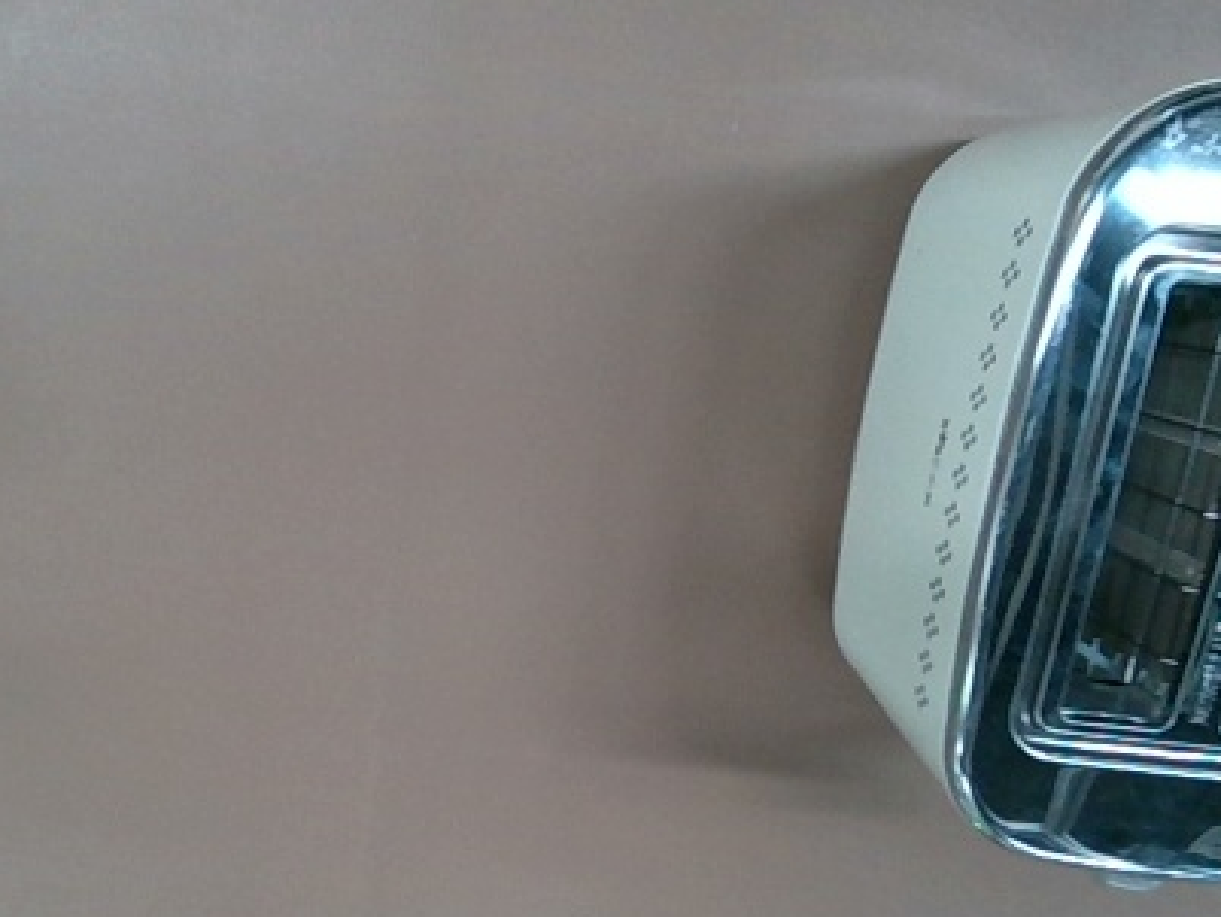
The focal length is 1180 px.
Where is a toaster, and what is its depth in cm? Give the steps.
Position in the image: (1128, 584)
Edges: (1128, 116), (1128, 879)
Apparent size = 879 - 116 = 763 px
Physical size: about 24.3 cm
Distance from the camera = focal length * physical size / apparent size = 1180 * 24.3 / 763 = 37.6 cm
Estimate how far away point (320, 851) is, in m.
0.610
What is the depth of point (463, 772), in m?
0.593
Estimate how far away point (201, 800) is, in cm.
60.6
